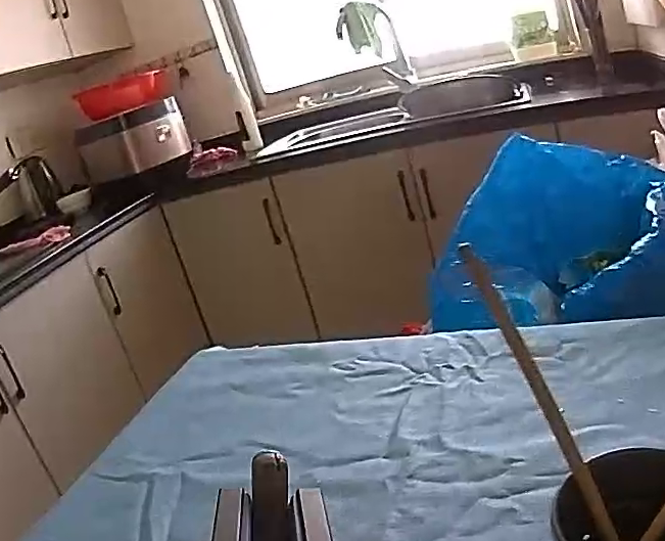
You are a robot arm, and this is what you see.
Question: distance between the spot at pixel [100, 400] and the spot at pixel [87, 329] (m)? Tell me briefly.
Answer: approx 0.17 metres

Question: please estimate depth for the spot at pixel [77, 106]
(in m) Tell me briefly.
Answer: Estimated at 2.16 metres.

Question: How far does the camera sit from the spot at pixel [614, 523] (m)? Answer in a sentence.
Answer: It's 0.26 metres away.

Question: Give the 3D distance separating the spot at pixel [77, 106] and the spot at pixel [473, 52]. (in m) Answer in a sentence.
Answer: It comes to 1.43 metres.

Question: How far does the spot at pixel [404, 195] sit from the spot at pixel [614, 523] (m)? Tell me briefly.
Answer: 1.31 metres or so.

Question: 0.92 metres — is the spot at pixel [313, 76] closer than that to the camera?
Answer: nope

